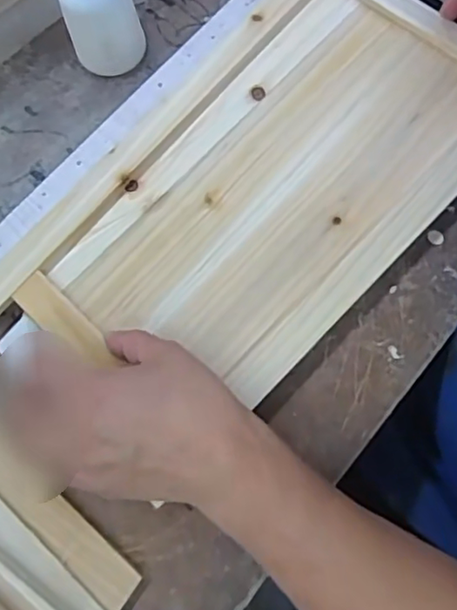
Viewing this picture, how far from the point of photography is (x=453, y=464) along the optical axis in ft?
1.505

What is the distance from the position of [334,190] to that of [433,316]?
0.403 ft

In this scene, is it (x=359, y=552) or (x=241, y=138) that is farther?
(x=241, y=138)

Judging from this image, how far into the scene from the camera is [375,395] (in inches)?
16.56

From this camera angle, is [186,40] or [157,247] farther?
[186,40]

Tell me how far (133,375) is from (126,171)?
7.16 inches

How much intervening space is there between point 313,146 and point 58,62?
0.821ft

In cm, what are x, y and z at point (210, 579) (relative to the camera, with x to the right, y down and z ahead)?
(-1.1, 16.8, 40.3)

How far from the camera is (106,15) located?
1.351 ft

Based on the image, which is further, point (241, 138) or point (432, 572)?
point (241, 138)

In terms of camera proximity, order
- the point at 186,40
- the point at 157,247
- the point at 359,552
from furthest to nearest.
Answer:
1. the point at 186,40
2. the point at 157,247
3. the point at 359,552

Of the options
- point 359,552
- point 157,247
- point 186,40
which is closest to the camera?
point 359,552

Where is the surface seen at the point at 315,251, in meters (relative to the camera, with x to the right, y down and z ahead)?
(0.068, -0.047, 0.437)

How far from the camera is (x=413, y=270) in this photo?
0.440 metres

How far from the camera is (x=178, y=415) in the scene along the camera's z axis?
0.339 m

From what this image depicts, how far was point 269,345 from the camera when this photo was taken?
41.7 cm

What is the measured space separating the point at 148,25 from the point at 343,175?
0.239m

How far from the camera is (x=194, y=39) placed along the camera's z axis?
0.479m

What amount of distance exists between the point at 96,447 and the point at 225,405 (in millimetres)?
77

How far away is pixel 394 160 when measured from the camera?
1.484ft

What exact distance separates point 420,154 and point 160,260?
0.231 m

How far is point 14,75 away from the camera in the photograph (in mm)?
496

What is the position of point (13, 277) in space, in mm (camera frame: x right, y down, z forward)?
(-162, -26, 434)
